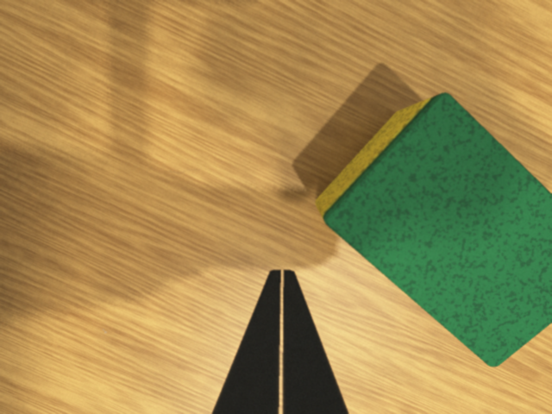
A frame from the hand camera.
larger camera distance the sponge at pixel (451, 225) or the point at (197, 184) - The point at (197, 184)
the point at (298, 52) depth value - 12.9cm
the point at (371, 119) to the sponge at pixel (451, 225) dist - 6.2cm
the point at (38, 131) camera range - 14.2cm
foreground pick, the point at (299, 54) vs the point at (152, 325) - The point at (299, 54)
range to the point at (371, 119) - 13.3cm
